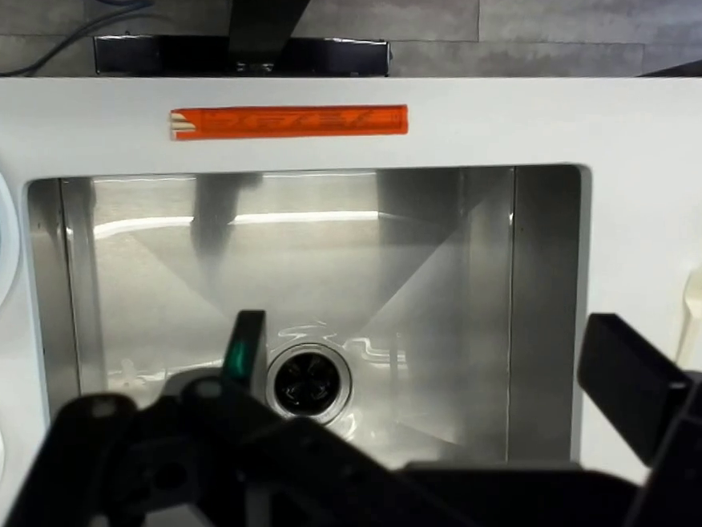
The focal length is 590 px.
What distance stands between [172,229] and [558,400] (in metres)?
0.501

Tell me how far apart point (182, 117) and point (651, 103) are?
1.534 feet

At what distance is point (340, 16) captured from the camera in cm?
139.0

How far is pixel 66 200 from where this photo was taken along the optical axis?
65.7 cm

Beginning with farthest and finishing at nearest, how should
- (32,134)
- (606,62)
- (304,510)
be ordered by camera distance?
(606,62) → (32,134) → (304,510)

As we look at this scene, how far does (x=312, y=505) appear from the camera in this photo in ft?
0.264

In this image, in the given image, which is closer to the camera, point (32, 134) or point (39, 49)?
point (32, 134)

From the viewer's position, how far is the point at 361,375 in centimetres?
78.1

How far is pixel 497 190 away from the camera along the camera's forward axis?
77.6cm

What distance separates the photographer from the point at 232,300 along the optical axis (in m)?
0.729

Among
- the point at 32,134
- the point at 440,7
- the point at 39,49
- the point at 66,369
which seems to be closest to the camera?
the point at 32,134

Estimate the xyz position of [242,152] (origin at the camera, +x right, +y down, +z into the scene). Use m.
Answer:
(-0.100, -0.101, 0.533)

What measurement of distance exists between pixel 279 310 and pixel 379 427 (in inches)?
8.45

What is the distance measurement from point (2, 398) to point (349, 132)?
405 mm

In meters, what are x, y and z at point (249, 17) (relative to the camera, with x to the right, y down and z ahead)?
(-0.140, -0.338, 0.805)

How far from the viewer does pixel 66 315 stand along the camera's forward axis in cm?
65.9

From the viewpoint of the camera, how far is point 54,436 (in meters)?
0.096

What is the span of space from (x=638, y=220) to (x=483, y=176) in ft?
0.650

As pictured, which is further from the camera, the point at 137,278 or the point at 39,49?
the point at 39,49

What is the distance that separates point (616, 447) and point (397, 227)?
358mm

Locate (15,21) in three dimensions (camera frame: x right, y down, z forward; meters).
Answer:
(-0.715, -0.516, 1.216)

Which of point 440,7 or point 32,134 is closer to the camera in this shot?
point 32,134

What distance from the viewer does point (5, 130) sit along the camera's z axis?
0.479 meters
